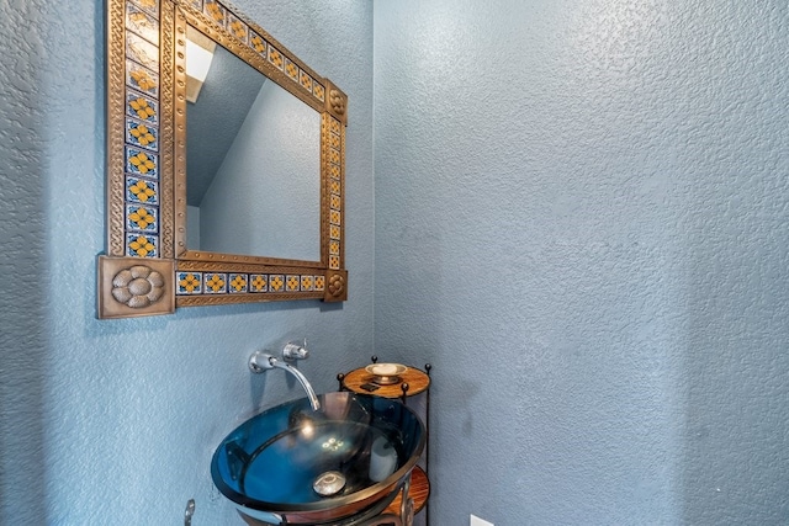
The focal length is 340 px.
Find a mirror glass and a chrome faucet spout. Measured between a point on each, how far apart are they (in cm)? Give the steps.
Mirror glass: pixel (248, 160), depth ≈ 77.9 cm
Chrome faucet spout: pixel (274, 362), depth ≈ 75.5 cm
Gap across the image ≈ 45.8 cm
Depth gap = 77.9 − 75.5 = 2.4 cm
Total distance = √(gap across the image² + depth gap²) = √(45.8² + 2.4²) = 45.9 cm
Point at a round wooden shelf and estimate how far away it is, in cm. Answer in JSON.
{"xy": [391, 389], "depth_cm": 86.5}
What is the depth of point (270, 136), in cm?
82.3
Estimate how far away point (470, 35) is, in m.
0.969
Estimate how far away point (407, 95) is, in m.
1.081
